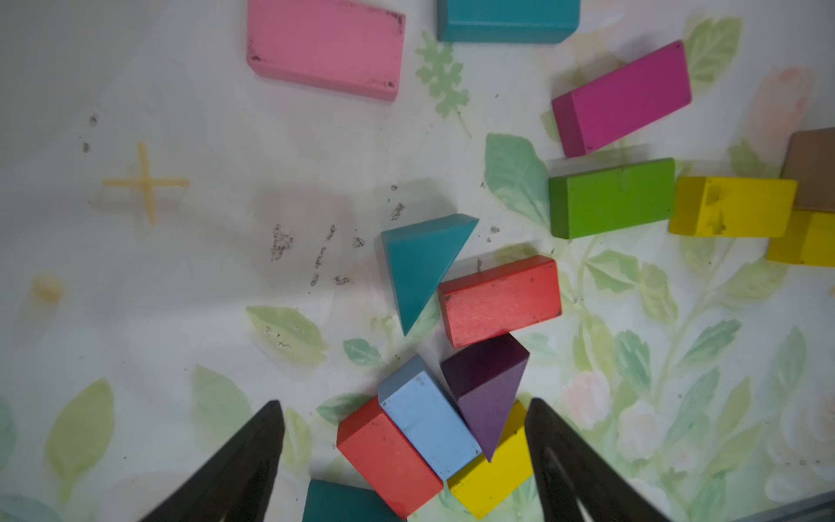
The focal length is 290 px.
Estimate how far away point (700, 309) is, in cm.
18.2
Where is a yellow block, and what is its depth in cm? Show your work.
Pixel: (732, 207)
Edge pixels: (732, 236), (734, 178)
Apparent size = √((734 - 732)² + (236 - 178)²) = 58 px
Physical size ≈ 2.9 cm
Distance from the camera = focal length × physical size / apparent size = 290 × 2.9 / 58 = 14.5 cm
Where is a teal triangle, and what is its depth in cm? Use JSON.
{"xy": [424, 245], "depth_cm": 12.5}
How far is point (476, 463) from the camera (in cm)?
16.3
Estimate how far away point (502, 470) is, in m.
0.166
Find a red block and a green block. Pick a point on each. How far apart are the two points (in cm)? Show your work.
Red block: at (506, 298), depth ≈ 14.7 cm
Green block: at (607, 200), depth ≈ 14.6 cm
Difference in the image plane ≈ 6.8 cm
Depth difference = 14.7 - 14.6 = 0.1 cm
Total distance = √(difference in the image plane² + depth difference²) = √(6.8² + 0.1²) = 6.8 cm
